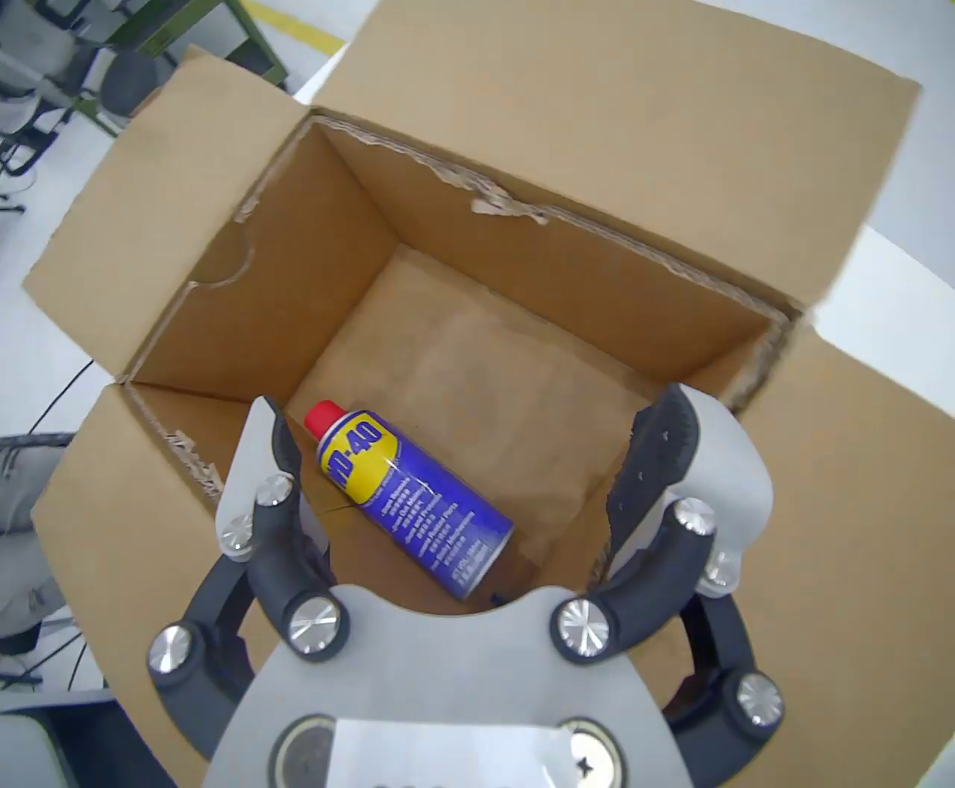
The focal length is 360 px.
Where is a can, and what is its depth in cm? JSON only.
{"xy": [416, 498], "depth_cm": 25.4}
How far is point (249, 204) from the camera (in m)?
0.236
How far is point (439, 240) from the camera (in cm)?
30.2
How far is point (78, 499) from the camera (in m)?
0.211
